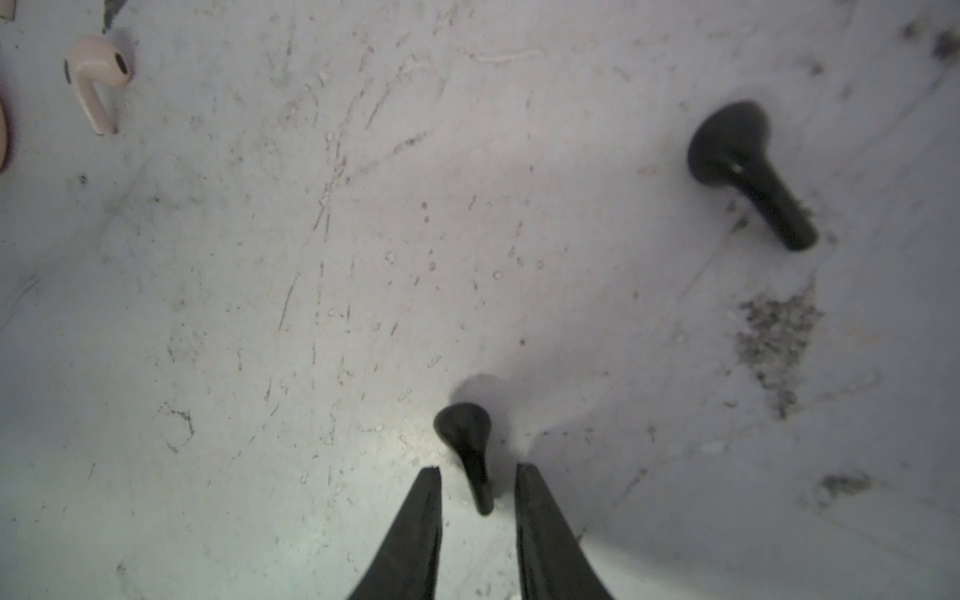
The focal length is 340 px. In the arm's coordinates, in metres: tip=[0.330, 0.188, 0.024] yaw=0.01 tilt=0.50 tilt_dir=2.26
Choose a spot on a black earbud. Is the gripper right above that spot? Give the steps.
Black earbud: at (466, 427)
Going straight down, the gripper lands at: (479, 479)
Gap right in the image ≈ -0.004 m
Gap up in the image ≈ 0.015 m
Image right, in the arm's axes = (cos(yaw), sin(yaw)) = (cos(0.01), sin(0.01)) = (1.000, 0.010)
Image up, in the arm's axes = (-sin(yaw), cos(yaw)) = (-0.010, 1.000)
Move = gap right × image right + gap up × image up = -0.004 × (1.000, 0.010) + 0.015 × (-0.010, 1.000) = (-0.004, 0.015) m
Goal = tip + move = (0.330, 0.188) + (-0.004, 0.015) = (0.326, 0.203) m
Length of the move = √((-0.004)² + 0.015²) = 0.016 m
Lined up (within 0.02 m)? 0.016 < 0.02, so yes
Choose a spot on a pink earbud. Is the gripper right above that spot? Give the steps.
Pink earbud: at (97, 67)
Going straight down, the gripper lands at: (479, 479)
Gap right in the image ≈ -0.148 m
Gap up in the image ≈ 0.125 m
Image right, in the arm's axes = (cos(yaw), sin(yaw)) = (cos(0.01), sin(0.01)) = (1.000, 0.010)
Image up, in the arm's axes = (-sin(yaw), cos(yaw)) = (-0.010, 1.000)
Move = gap right × image right + gap up × image up = -0.148 × (1.000, 0.010) + 0.125 × (-0.010, 1.000) = (-0.149, 0.124) m
Goal = tip + move = (0.330, 0.188) + (-0.149, 0.124) = (0.181, 0.312) m
Length of the move = √((-0.149)² + 0.124²) = 0.194 m
Lined up (within 0.02 m)? 0.194 ≥ 0.02, so no
